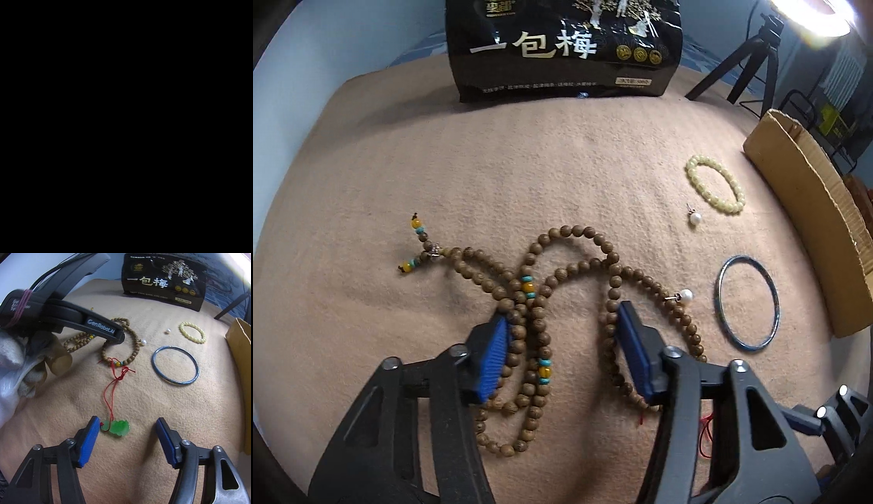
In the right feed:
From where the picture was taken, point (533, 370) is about 101 mm away.
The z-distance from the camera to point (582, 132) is 181 mm.
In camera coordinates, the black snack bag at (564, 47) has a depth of 158 mm.
